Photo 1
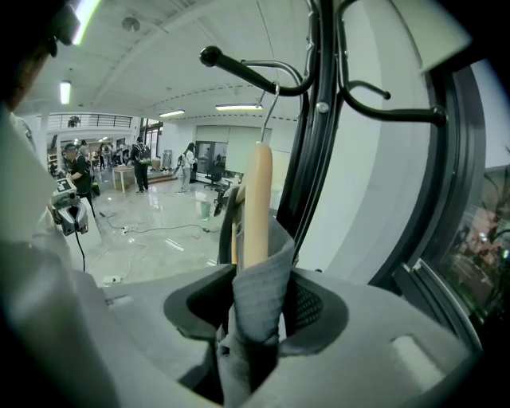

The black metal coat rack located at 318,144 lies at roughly 4.7 inches from the camera.
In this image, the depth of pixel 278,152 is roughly 151.6 inches.
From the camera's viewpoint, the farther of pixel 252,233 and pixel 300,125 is pixel 300,125.
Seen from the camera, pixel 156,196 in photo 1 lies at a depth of 113.3 inches.
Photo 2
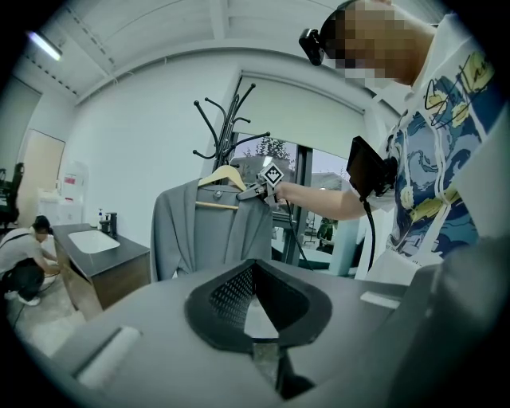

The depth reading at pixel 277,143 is 39.9 inches.
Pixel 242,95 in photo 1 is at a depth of 88.1 inches.
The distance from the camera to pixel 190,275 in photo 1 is 2.6 inches.
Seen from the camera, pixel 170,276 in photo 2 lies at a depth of 12.9 inches.
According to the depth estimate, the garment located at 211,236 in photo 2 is 16.9 inches from the camera.
